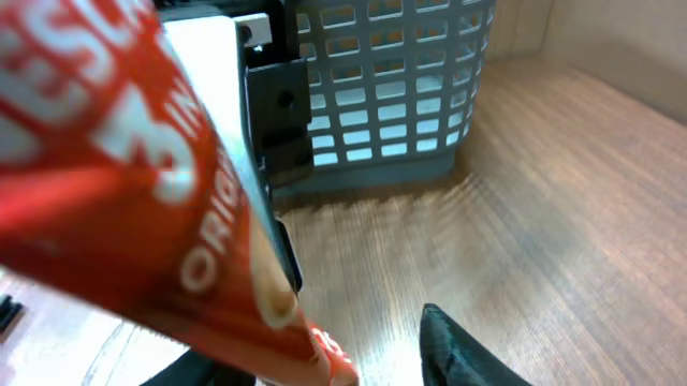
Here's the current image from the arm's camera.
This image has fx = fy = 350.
**Question:** How far into the scene is the point at (432, 282), counting from the camera?
**Answer:** That's 11 in.

**Question:** How far is the point at (568, 212) to the point at (436, 189)?
**Answer:** roughly 5 in

**Question:** How far is it from the point at (432, 282) over to the point at (480, 27)?
**Answer:** Around 8 in.

